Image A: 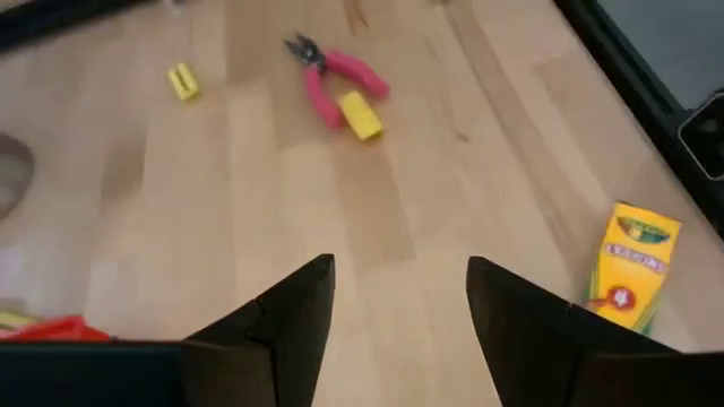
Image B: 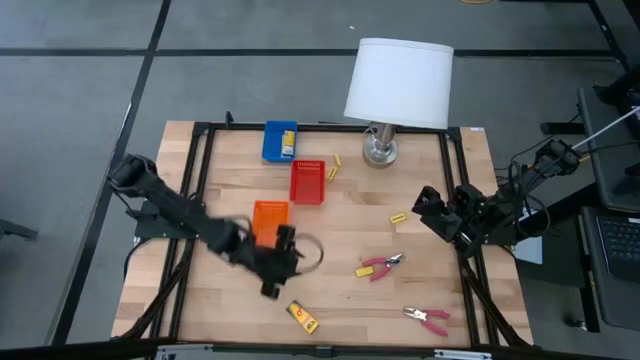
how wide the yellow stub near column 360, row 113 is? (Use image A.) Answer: 1 inch
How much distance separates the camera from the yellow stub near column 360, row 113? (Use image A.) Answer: 13 inches
